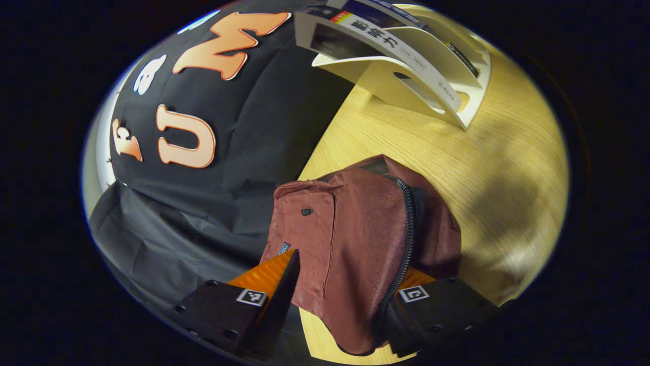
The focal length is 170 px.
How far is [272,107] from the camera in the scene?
48.0cm

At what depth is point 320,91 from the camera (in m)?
0.491

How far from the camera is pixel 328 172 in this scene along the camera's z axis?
47.6cm

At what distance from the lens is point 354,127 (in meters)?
0.419

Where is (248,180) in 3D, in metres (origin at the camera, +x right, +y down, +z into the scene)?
(-0.348, -0.036, 0.681)

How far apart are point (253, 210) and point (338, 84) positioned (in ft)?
2.429

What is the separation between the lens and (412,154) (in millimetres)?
230

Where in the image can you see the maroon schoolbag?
(355, 229)

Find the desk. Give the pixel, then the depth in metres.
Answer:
(457, 168), 0.156 metres

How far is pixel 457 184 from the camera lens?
0.498ft

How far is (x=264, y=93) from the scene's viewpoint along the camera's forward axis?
433mm

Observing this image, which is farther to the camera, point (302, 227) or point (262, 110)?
point (262, 110)

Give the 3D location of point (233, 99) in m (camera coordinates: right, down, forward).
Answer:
(-0.307, -0.337, 0.411)

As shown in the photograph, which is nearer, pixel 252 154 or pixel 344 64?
pixel 344 64

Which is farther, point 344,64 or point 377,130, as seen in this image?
point 377,130

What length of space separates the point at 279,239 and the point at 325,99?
545mm

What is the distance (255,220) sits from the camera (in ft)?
2.369

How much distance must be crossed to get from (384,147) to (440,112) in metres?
0.148

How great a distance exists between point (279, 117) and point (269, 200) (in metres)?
0.452
